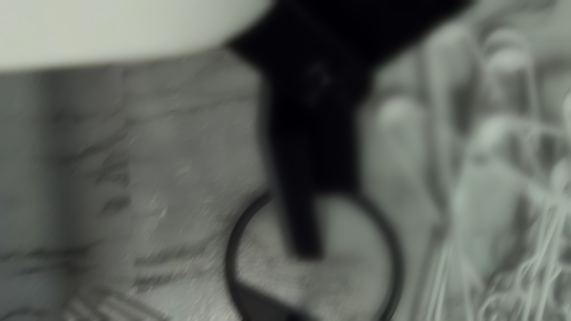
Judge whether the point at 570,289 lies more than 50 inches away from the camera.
No.
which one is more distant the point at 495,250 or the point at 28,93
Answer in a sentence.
The farther one is the point at 28,93.
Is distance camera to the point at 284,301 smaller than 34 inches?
Yes.
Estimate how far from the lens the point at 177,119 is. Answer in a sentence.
It's roughly 27.7 inches from the lens.
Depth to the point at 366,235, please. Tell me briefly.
Around 26.1 inches.
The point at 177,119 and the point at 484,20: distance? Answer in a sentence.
It's about 11.1 inches.
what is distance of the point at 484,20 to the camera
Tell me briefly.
Maybe 24.5 inches.
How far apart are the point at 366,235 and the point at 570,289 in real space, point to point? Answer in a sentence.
That's roughly 7.1 inches.
